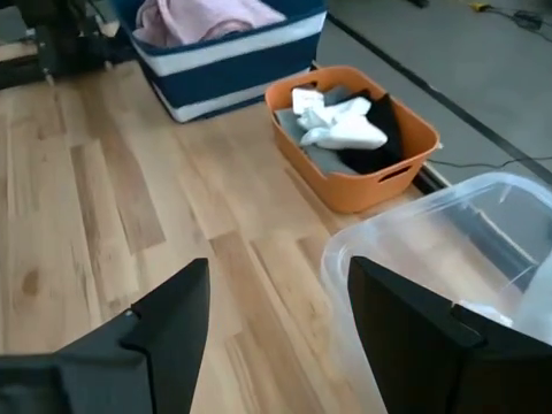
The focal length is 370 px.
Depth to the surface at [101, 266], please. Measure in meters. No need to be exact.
approximately 0.41 m
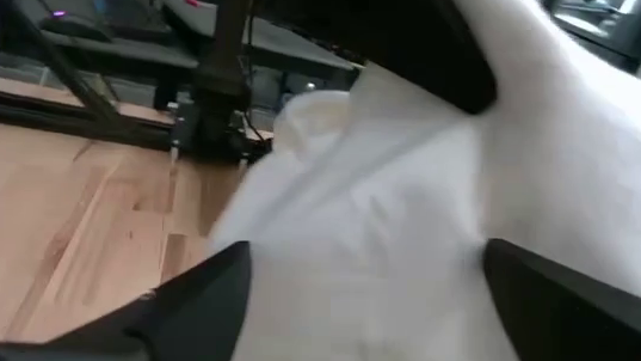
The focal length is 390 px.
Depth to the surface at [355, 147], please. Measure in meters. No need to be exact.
approximately 0.13 m
